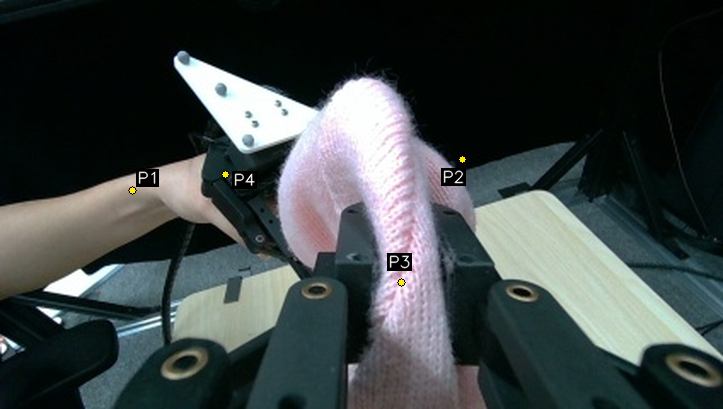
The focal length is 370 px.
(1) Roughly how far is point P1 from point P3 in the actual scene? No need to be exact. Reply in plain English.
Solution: Point P1 and point P3 sit about 32 cm from each other.
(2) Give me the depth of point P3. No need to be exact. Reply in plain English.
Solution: Point P3 has a depth from the camera of 8 cm.
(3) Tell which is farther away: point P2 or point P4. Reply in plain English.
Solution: Of point P2 and point P4, the one sitting further away is point P2.
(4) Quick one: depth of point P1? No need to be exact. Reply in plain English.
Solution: Measured from the camera, point P1 is 32 cm away.
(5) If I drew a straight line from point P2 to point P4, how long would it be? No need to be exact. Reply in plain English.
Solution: A string stretched from point P2 to point P4 would measure 118 cm.
